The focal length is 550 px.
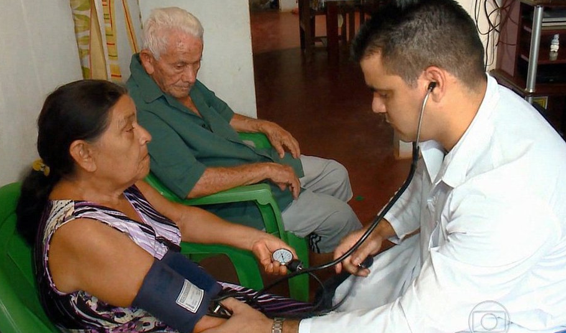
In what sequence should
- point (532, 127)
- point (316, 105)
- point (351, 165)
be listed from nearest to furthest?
point (532, 127) < point (351, 165) < point (316, 105)

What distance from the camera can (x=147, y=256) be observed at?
1.16m

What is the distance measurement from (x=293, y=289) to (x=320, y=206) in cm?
33

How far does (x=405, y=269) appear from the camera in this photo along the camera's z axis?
137cm

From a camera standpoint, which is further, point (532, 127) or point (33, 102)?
point (33, 102)

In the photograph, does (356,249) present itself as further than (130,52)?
No

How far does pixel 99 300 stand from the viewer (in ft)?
3.79

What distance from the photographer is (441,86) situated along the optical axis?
1.05 metres

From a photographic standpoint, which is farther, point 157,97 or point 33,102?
point 157,97

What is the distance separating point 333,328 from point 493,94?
556 mm

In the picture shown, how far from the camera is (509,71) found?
296cm

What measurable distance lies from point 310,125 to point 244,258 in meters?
2.22

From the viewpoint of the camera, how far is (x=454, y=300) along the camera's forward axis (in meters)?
0.97

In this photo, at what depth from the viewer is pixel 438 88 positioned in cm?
105

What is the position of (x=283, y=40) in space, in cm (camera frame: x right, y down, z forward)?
(1, -148, 653)

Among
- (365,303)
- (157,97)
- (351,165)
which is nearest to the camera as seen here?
(365,303)

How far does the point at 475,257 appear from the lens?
3.11 feet

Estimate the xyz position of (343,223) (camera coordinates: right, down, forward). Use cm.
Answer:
(22, 21, 206)

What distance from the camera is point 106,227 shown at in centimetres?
115

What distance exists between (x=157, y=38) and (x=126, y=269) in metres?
0.99

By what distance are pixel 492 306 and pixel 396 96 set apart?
1.42 feet

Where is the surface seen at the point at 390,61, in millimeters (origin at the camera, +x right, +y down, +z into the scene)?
(209, -203, 1072)

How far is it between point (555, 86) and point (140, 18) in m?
2.15
